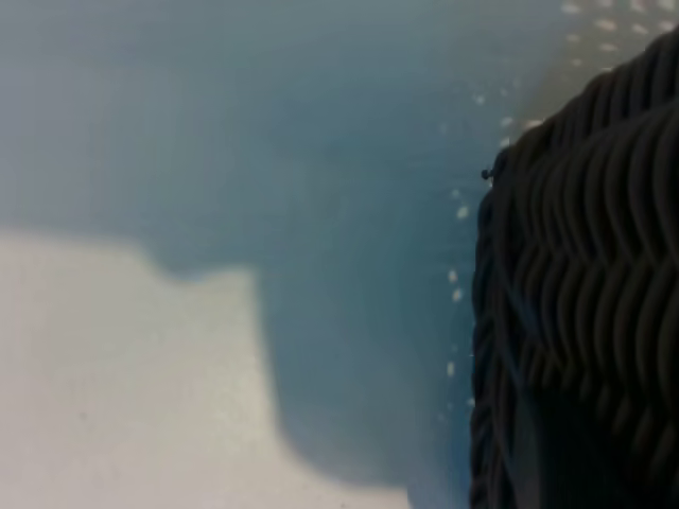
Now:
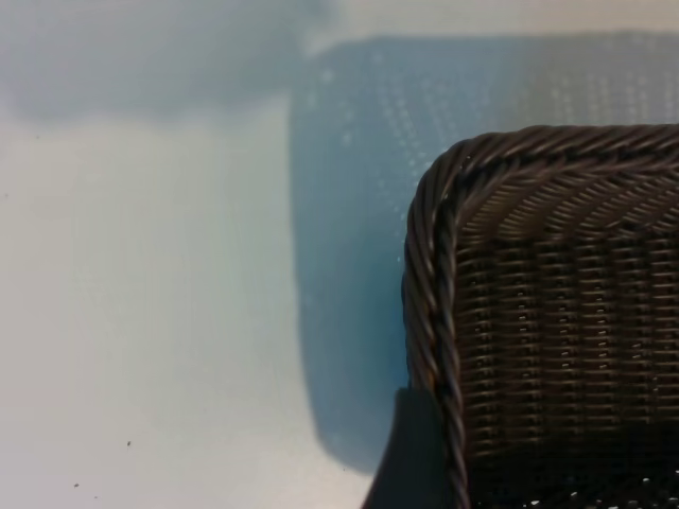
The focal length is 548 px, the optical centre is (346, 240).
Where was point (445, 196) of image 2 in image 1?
moved
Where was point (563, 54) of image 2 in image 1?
out of view
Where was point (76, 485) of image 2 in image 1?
out of view
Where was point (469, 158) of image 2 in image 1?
moved
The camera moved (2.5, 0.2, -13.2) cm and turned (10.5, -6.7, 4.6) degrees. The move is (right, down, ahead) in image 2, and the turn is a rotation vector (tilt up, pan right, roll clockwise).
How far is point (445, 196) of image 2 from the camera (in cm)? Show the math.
In image 1: it moved, so can't triangulate
Depth by eye ≈ 12.4 cm
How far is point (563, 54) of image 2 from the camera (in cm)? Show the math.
In image 1: out of view, so can't triangulate
Depth by eye ≈ 17.7 cm
